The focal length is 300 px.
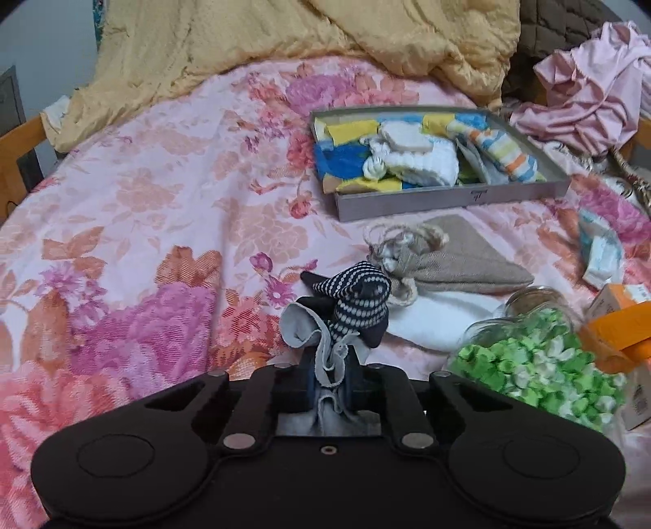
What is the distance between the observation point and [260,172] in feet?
1.213

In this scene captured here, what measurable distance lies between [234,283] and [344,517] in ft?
0.720

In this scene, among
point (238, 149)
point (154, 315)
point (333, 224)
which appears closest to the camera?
point (154, 315)

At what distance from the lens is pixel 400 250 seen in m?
0.207

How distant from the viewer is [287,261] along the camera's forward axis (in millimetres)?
273

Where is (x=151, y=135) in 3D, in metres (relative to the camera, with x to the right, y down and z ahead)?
(-0.275, -0.226, 0.376)

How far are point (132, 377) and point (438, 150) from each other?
0.420 m

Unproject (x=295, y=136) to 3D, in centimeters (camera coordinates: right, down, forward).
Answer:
(-5.3, -22.7, 44.0)

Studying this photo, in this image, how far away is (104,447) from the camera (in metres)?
0.046

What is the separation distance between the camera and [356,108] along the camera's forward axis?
463mm

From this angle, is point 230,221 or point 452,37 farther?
point 452,37

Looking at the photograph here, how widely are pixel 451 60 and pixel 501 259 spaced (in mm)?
490

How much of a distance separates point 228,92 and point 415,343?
52.5cm

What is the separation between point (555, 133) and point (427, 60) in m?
0.286

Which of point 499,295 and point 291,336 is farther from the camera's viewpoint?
point 499,295

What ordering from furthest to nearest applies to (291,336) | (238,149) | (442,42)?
(442,42)
(238,149)
(291,336)

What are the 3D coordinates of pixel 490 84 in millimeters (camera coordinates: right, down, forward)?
(352, -427, 491)

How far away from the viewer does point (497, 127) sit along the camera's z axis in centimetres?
46.4

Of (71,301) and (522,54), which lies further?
(522,54)

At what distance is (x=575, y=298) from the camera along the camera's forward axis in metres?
0.225

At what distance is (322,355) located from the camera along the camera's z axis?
0.126 m

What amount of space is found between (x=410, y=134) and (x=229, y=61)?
416 millimetres

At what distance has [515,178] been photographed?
0.345 metres
